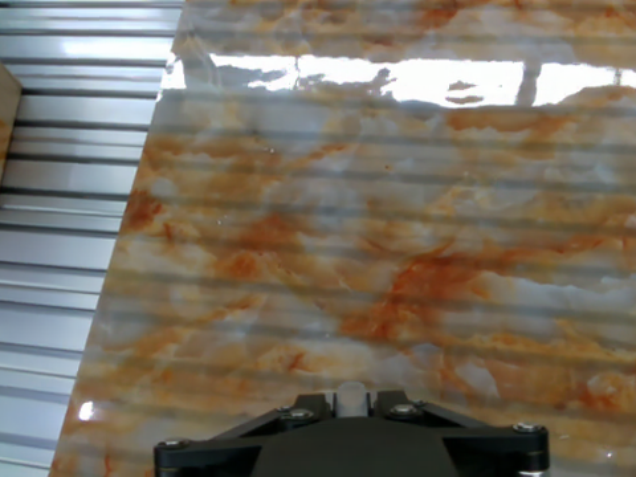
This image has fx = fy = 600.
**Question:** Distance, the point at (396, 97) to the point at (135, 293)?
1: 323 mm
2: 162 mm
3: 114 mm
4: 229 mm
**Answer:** 1: 323 mm

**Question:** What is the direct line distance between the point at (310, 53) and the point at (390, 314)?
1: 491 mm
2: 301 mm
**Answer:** 2: 301 mm

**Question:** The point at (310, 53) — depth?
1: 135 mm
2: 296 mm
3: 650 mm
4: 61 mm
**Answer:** 3: 650 mm

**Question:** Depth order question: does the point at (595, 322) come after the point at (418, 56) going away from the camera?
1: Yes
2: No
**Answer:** 2: No

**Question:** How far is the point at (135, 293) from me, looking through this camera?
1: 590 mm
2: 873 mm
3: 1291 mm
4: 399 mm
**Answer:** 1: 590 mm

